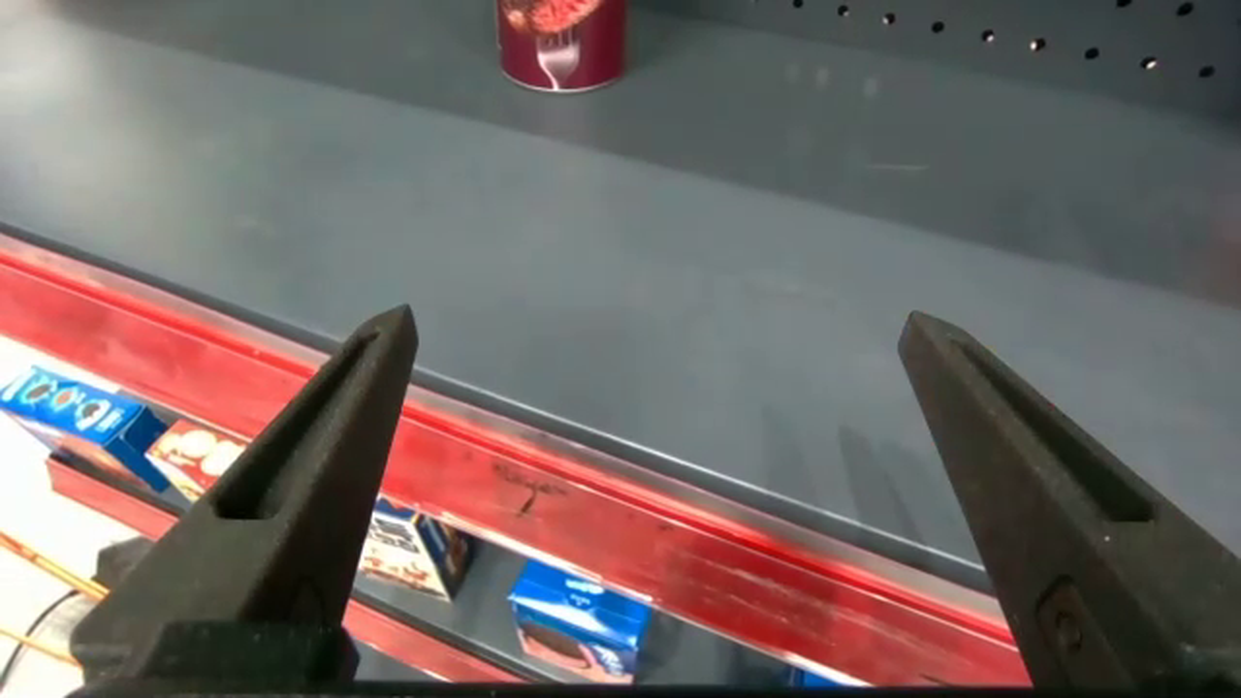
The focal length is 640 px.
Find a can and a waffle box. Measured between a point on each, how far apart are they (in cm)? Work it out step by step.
Can: pixel (563, 35), depth ~ 28.4 cm
Waffle box: pixel (584, 623), depth ~ 41.7 cm
Offset across the image ~ 32.1 cm
Depth offset = 41.7 - 28.4 = 13.3 cm
Distance = sqrt(offset across the image**2 + depth offset**2) = sqrt(32.1**2 + 13.3**2) = 34.7 cm
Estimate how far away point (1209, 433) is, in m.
0.19
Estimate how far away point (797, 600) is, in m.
0.17
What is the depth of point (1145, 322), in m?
0.22
